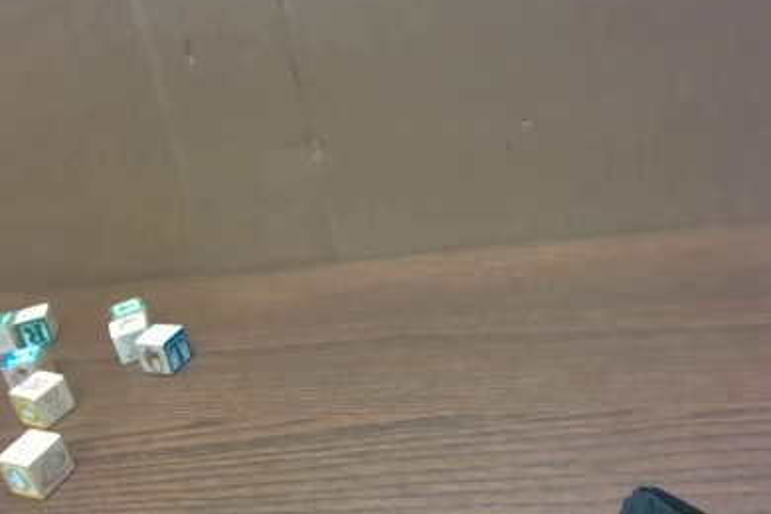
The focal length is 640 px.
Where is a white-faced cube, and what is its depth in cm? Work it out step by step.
Location: (165, 352)
Edge pixels: (137, 348), (188, 348)
Apparent size = 188 - 137 = 51 px
Actual size ≈ 4.1 cm
Depth = focal length * actual size / apparent size = 640 * 4.1 / 51 = 51.5 cm
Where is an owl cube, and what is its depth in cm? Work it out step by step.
Location: (36, 463)
Edge pixels: (10, 489), (62, 437)
Apparent size = sqrt((62 - 10)^2 + (489 - 437)^2) = 74 px
Actual size ≈ 4.4 cm
Depth = focal length * actual size / apparent size = 640 * 4.4 / 74 = 38.1 cm
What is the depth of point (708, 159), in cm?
53.3
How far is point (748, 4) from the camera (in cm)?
47.8
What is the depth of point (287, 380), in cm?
47.3
